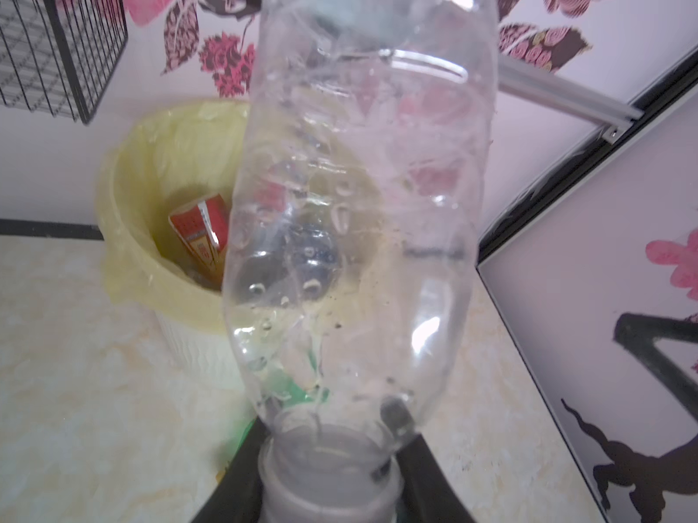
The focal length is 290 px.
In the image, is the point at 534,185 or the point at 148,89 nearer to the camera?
the point at 148,89

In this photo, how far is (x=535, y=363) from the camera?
2.511 feet

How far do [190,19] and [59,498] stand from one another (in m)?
0.53

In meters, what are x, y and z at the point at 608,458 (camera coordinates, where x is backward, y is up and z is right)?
(-0.642, -0.370, 0.516)

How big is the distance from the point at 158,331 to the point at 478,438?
0.58 metres

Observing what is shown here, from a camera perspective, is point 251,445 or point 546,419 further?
point 546,419

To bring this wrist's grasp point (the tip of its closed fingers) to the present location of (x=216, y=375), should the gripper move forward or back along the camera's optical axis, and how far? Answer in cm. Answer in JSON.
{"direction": "forward", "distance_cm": 28.3}

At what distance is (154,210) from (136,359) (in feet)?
0.76

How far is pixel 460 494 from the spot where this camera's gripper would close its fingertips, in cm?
54.0

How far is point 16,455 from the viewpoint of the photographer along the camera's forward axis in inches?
12.49

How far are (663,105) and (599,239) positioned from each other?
0.24 metres

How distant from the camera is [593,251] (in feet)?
2.18

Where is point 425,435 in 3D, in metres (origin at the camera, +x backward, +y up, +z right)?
(-0.529, -0.281, 0.130)

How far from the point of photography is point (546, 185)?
731 millimetres

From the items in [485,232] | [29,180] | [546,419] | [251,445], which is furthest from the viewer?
[485,232]

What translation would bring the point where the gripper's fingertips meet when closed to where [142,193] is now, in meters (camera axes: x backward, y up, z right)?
(-0.184, 0.112, -0.203)

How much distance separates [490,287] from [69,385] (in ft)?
3.05

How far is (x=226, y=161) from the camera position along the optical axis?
14.90 inches

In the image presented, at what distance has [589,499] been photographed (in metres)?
0.59

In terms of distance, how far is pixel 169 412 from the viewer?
39.6 centimetres

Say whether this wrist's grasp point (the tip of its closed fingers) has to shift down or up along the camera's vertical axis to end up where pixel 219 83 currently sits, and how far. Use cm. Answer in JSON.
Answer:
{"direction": "up", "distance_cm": 27.8}

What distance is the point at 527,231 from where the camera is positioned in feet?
2.59

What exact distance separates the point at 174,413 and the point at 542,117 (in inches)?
30.95

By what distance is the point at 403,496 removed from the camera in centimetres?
7.0

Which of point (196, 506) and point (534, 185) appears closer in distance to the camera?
point (196, 506)

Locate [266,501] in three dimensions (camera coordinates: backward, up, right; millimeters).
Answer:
(-63, -48, -18)

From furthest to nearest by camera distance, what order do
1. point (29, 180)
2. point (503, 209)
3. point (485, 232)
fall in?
point (485, 232) > point (503, 209) > point (29, 180)
